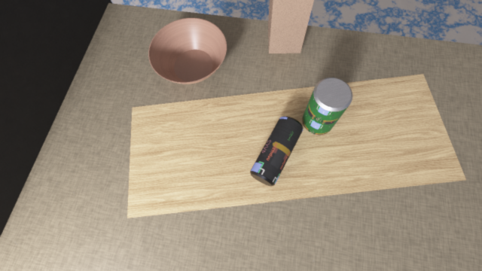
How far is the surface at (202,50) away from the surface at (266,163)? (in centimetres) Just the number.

33.2

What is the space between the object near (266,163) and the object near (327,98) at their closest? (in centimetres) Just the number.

1.3

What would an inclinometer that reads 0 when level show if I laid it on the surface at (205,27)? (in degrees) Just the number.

62

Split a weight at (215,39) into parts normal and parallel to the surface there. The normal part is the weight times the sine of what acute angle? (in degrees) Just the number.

31

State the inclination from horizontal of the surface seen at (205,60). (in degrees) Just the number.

0

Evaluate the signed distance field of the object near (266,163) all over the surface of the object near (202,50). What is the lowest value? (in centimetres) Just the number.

16.4

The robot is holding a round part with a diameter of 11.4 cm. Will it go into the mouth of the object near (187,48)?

yes

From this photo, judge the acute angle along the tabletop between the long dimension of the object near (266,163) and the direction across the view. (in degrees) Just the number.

61

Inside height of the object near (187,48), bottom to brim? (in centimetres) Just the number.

6.0

